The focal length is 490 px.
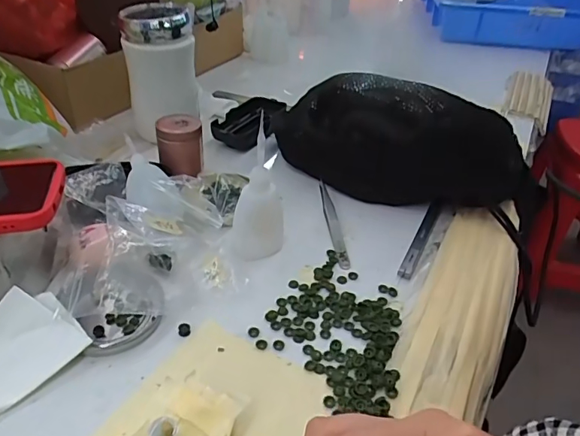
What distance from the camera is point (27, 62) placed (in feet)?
1.789

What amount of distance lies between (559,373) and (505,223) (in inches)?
50.98

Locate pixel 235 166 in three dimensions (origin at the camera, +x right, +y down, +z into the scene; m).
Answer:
(-0.066, -0.063, 0.591)

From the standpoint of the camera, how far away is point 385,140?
1.531ft

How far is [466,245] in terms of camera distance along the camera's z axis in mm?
444

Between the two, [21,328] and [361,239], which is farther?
[361,239]

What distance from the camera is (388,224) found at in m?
0.472

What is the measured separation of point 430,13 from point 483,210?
2.589 ft

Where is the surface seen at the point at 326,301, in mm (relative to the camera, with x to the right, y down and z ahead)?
(29, 66, 382)

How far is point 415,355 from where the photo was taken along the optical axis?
34.3 centimetres

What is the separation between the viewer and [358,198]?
0.502 m

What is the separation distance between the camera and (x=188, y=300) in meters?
0.366

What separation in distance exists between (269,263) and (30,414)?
8.07 inches

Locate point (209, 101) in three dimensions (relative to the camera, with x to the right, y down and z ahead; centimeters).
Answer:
(-10.8, -15.8, 65.6)

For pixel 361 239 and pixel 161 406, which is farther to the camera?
pixel 361 239

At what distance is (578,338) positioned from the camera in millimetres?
1490

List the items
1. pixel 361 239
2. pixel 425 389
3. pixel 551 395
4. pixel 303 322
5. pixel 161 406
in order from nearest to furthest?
pixel 161 406
pixel 425 389
pixel 303 322
pixel 361 239
pixel 551 395

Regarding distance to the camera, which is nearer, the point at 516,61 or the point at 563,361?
the point at 516,61

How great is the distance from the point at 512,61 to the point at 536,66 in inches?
1.92

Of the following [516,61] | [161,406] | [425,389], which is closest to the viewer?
[161,406]

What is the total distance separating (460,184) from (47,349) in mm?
386

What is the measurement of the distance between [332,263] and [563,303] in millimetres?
1372

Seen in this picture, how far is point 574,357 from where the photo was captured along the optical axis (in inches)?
58.70
